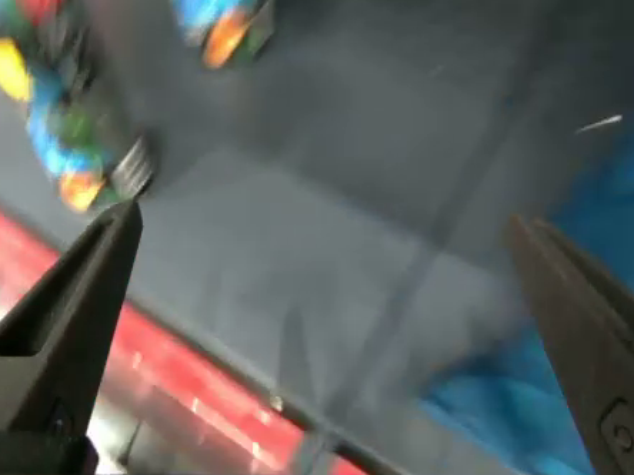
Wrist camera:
Measure the straight-line distance from the spot at x=250, y=193 to the spot at x=12, y=203. Answer in centimetres. Roughly is fine.
=> 16 centimetres
Where along the depth axis is the spot at x=250, y=193, counting from the camera in centimetres? Roughly is fine.
=> Somewhere near 32 centimetres.
What's the camera's distance to the spot at x=304, y=220 in centimetres? Roughly is fine.
=> It's 31 centimetres away.
I need the depth offset of the spot at x=276, y=126 relative to the spot at x=256, y=313, please. Answer in centimetres. Roughly is fine.
=> The spot at x=276, y=126 is 7 centimetres farther back.
Please report the distance between the lens and the spot at x=509, y=462. Answer in centimetres. Roughly is fine.
=> I'd say 23 centimetres.
